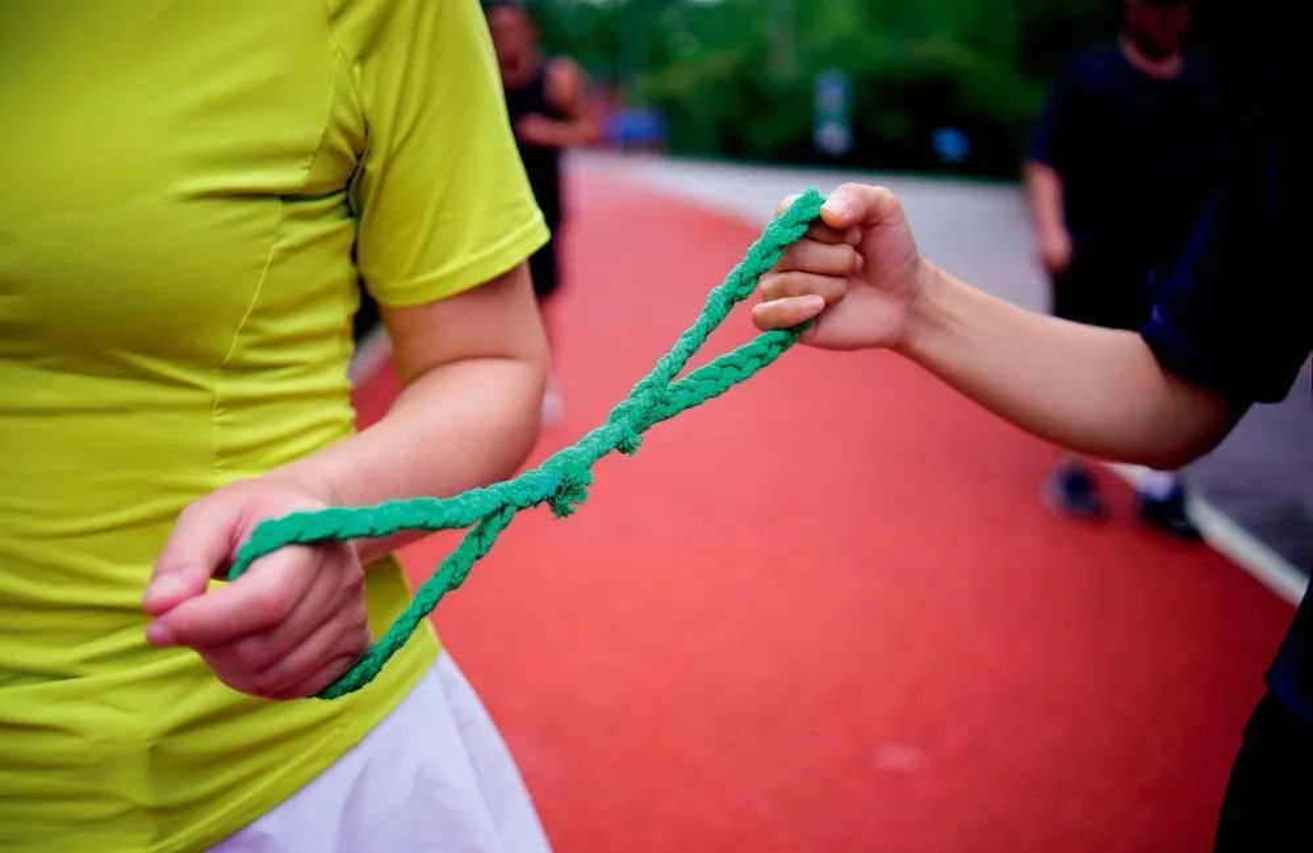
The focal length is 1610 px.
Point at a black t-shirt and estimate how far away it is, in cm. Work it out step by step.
Pixel: (1132, 158)
Edges: (1119, 47), (1127, 276)
Size in the image = √((1127 - 1119)² + (276 - 47)²) = 229 px
Actual size ≈ 48.9 cm
Distance from the camera = focal length · actual size / size in the image = 1610 · 48.9 / 229 = 343.8 cm
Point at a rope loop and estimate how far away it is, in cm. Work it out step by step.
Pixel: (560, 468)
Edges: (318, 694), (823, 200)
Size in the image = √((823 - 318)² + (694 - 200)²) = 706 px
Actual size ≈ 46.4 cm
Distance from the camera = focal length · actual size / size in the image = 1610 · 46.4 / 706 = 105.8 cm
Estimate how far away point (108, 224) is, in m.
0.98
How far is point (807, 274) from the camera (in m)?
1.18
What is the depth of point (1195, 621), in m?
3.10
